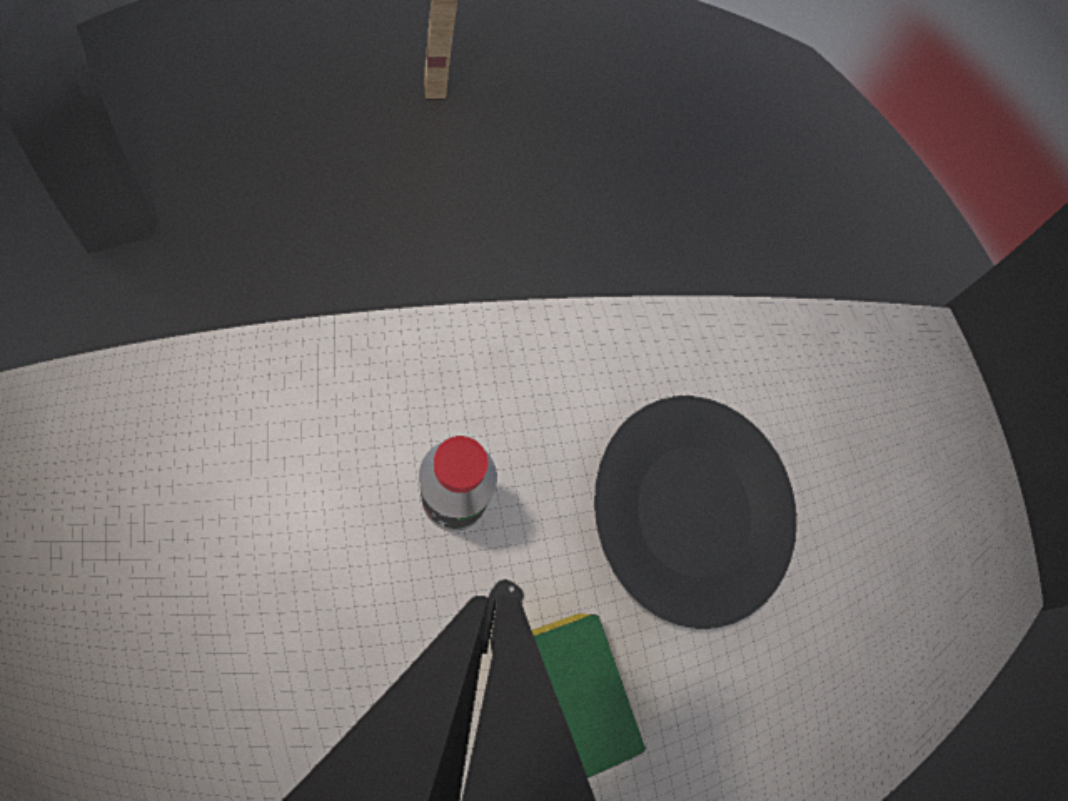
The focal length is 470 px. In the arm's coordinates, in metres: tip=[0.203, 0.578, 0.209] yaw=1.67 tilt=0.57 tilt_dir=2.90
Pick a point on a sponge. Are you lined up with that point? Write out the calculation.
Sponge: pixel (589, 691)
Spot straight below the gripper: (456, 598)
Error right in the picture ≈ 0.088 m
Error up in the picture ≈ -0.063 m
Picture right, in the arm's axes = (cos(yaw), sin(yaw)) = (cos(1.67), sin(1.67)) = (-0.099, 0.995)
Picture up, in the arm's axes = (-sin(yaw), cos(yaw)) = (-0.995, -0.099)
Move = error right × picture right + error up × picture up = 0.088 × (-0.099, 0.995) + (-0.063) × (-0.995, -0.099) = (0.054, 0.094) m
Goal = tip + move = (0.203, 0.578) + (0.054, 0.094) = (0.257, 0.672) m
Length of the move = √(0.054² + 0.094²) = 0.108 m
Lined up (within 0.02 m)? 0.108 ≥ 0.02, so no
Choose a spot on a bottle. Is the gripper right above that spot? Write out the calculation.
Bottle: pixel (458, 483)
Spot straight below the gripper: (456, 598)
Error right in the picture ≈ -0.007 m
Error up in the picture ≈ 0.062 m
Picture right, in the arm's axes = (cos(yaw), sin(yaw)) = (cos(1.67), sin(1.67)) = (-0.099, 0.995)
Picture up, in the arm's axes = (-sin(yaw), cos(yaw)) = (-0.995, -0.099)
Move = error right × picture right + error up × picture up = -0.007 × (-0.099, 0.995) + 0.062 × (-0.995, -0.099) = (-0.061, -0.013) m
Goal = tip + move = (0.203, 0.578) + (-0.061, -0.013) = (0.142, 0.565) m
Length of the move = √((-0.061)² + (-0.013)²) = 0.062 m
Lined up (within 0.02 m)? 0.062 ≥ 0.02, so no
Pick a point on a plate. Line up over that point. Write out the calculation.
Plate: pixel (695, 513)
Spot straight below the gripper: (456, 598)
Error right in the picture ≈ 0.195 m
Error up in the picture ≈ 0.072 m
Picture right, in the arm's axes = (cos(yaw), sin(yaw)) = (cos(1.67), sin(1.67)) = (-0.099, 0.995)
Picture up, in the arm's axes = (-sin(yaw), cos(yaw)) = (-0.995, -0.099)
Move = error right × picture right + error up × picture up = 0.195 × (-0.099, 0.995) + 0.072 × (-0.995, -0.099) = (-0.091, 0.187) m
Goal = tip + move = (0.203, 0.578) + (-0.091, 0.187) = (0.112, 0.765) m
Length of the move = √((-0.091)² + 0.187²) = 0.208 m
Lined up before the move (within 0.02 m)? 0.208 ≥ 0.02, so no
